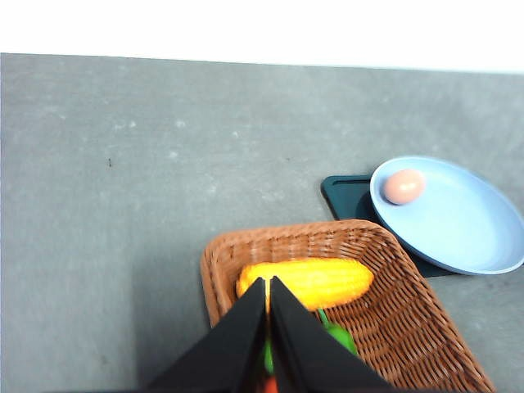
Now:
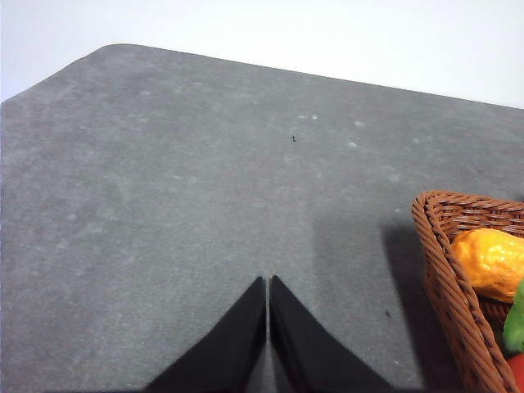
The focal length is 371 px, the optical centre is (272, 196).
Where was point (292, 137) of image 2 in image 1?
[108, 160]
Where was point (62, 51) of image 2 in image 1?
out of view
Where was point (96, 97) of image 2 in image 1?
out of view
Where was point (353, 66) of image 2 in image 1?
[171, 45]
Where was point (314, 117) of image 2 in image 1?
[133, 124]
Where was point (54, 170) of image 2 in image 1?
out of view
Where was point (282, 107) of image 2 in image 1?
[95, 118]
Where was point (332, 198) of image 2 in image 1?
[150, 233]
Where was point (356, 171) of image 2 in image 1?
[175, 191]
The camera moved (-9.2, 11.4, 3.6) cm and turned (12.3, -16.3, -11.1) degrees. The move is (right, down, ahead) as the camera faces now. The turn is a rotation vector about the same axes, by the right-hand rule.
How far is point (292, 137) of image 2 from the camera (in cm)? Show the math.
Match in image 1: (108, 160)
Lens distortion: small
With the camera's turn undone = (108, 160) rotated by (-12.3, 16.3, 11.1) degrees = (225, 221)
Parallax in y = 221 - 137 = 84 px
Pixels from centre = 221 - 196 = 25 px
Depth = (focal length · move down - pixels from centre · move ahead) / parallax = (371 · 11.4 - 25 · 3.6) / 84 = (4229.4 - 90) / 84 = 4139.4 / 84 = 49.3 cm
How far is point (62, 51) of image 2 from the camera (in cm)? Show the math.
Match in image 1: out of view, so can't triangulate
Depth by eye ≈ 71.7 cm
